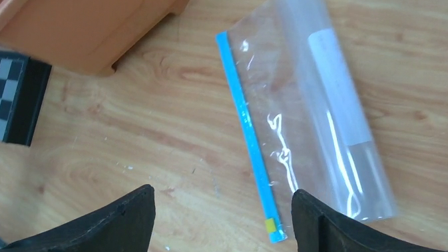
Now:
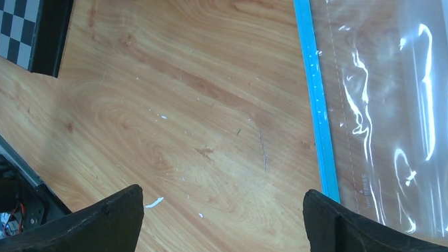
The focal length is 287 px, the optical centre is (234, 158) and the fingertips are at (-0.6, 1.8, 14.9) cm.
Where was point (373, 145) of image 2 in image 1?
[293, 164]
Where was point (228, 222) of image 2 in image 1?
[191, 249]
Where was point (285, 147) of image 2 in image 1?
[231, 177]
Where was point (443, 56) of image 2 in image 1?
[326, 96]
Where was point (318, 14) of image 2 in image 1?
[243, 77]
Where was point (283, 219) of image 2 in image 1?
[236, 237]
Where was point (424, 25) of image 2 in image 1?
[311, 77]
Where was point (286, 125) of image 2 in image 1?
[230, 159]
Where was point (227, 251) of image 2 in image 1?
out of view
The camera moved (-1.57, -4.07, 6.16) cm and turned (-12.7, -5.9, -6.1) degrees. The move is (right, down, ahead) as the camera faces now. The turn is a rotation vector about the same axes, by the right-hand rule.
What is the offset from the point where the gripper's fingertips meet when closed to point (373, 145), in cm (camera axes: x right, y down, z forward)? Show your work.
Same point in image 1: (293, 164)
Lens distortion: small
Without the rotation = (293, 164) rotated by (12.7, 5.9, 6.1) degrees = (328, 107)
Disparity in x = 328 - 373 = -45 px
Pixels from centre = 328 - 234 = 94 px
Depth = (focal length * move right - pixels from centre * move ahead) / disparity = (287 * (-1.57) - 94 * 6.16) / (-45) = (-450.59 - 579.04) / (-45) = -1029.63 / (-45) = 22.9 cm
Right of the camera ≈ 11.3 cm
Down from the camera ≈ -1.1 cm
Offset = (right, down, depth) - fingertips = (11.3, -1.1, 22.9) - (-0.6, 1.8, 14.9) = (11.9, -2.9, 8.0) cm
Is that point where the fingertips would close? no
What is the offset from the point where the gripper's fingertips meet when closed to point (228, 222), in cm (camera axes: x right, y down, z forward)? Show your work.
Same point in image 1: (191, 249)
Lens distortion: small
Without the rotation = (191, 249) rotated by (12.7, 5.9, 6.1) degrees = (216, 179)
Disparity in y = 179 - 222 = -43 px
Pixels from centre = 179 - 158 = 21 px
Depth = (focal length * move down - pixels from centre * move ahead) / disparity = (287 * (-4.07) - 21 * 6.16) / (-43) = (-1168.09 - 129.36) / (-43) = -1297.45 / (-43) = 30.2 cm
Right of the camera = (x - centre x) * depth / focal length = (228 - 234) * 30.2 / 287 = -0.6 cm
Down from the camera = (y - centre y) * depth / focal length = (222 - 158) * 30.2 / 287 = 6.7 cm
Offset = (right, down, depth) - fingertips = (-0.6, 6.7, 30.2) - (-0.6, 1.8, 14.9) = (0.0, 4.9, 15.3) cm
Is that point where the fingertips would close? no
